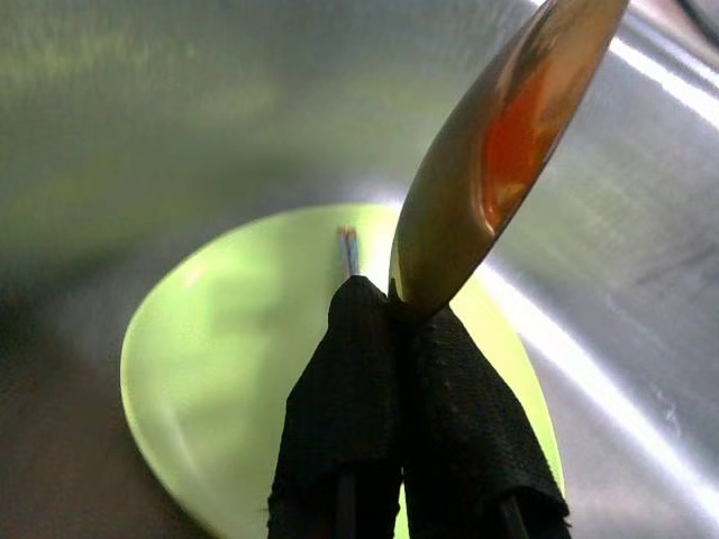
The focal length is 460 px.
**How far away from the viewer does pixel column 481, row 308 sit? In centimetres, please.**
~27 cm

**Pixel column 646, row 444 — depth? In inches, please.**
~11 in

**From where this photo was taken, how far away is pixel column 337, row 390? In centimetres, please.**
~6 cm

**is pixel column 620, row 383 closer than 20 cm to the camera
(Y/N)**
N

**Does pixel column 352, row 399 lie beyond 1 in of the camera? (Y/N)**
Y

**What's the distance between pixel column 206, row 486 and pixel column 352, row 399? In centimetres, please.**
~14 cm

